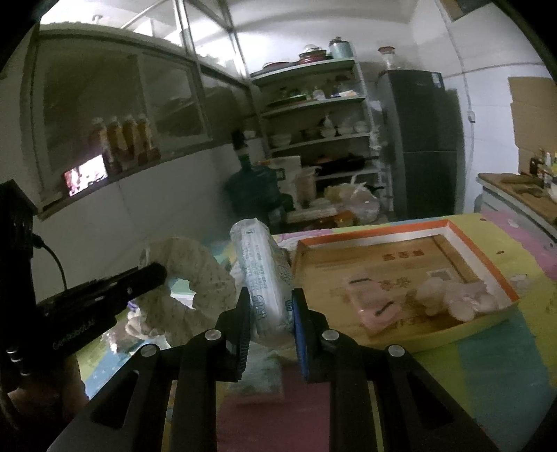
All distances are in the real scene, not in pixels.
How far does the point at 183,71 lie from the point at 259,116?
3.107 feet

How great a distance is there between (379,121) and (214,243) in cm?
205.2

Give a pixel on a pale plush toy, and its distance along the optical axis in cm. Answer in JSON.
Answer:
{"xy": [453, 299], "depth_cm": 15.9}

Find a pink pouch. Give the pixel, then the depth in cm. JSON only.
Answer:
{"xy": [376, 306], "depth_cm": 21.7}

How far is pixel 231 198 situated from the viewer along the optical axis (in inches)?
42.22

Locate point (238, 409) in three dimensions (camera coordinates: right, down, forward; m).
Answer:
(-0.036, 0.173, 0.162)

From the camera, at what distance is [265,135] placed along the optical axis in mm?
1807

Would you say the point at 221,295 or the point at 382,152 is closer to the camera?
the point at 221,295

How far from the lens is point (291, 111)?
1755 mm

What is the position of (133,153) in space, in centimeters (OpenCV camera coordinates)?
(-42.1, -25.1, 50.6)

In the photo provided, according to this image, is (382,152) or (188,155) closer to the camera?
(188,155)

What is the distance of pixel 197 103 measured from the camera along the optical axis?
40.56 inches

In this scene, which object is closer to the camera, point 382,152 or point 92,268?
point 92,268

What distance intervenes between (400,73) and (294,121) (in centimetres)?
113.8

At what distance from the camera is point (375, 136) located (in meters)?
1.57

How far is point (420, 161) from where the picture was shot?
1.44 metres

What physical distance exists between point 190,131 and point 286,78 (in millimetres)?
1373

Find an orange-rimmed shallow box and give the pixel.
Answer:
(487,257)

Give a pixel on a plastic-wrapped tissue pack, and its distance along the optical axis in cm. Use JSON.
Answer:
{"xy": [261, 271], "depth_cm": 11.6}

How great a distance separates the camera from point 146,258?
15.3 cm

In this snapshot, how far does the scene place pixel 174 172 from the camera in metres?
0.70
